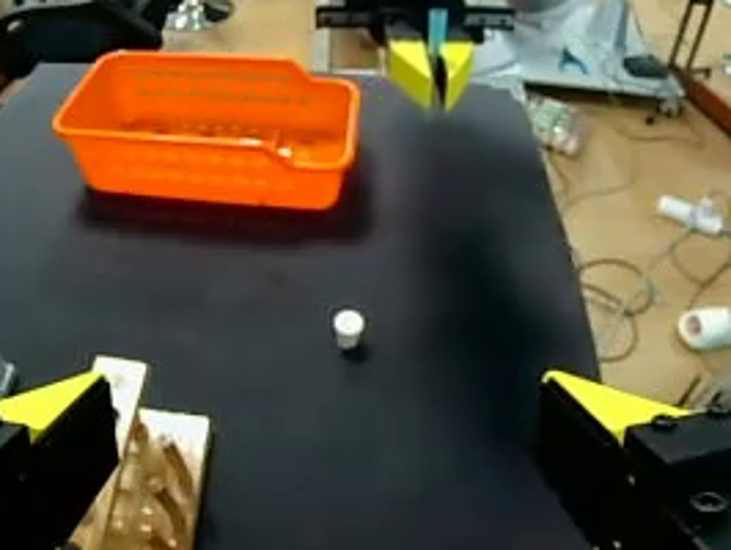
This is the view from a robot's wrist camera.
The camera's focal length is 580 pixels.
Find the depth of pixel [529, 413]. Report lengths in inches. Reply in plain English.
Pixel [529, 413] has a depth from the camera of 17.4in.
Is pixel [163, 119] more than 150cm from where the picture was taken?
Nope
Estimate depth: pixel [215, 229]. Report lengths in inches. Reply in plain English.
The estimated depth of pixel [215, 229] from the camera is 21.4in.
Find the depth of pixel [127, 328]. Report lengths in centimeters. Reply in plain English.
The estimated depth of pixel [127, 328] from the camera is 46.2cm.
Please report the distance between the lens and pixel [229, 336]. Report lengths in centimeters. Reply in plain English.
Pixel [229, 336] has a depth from the camera of 46.9cm.
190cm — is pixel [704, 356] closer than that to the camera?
Yep
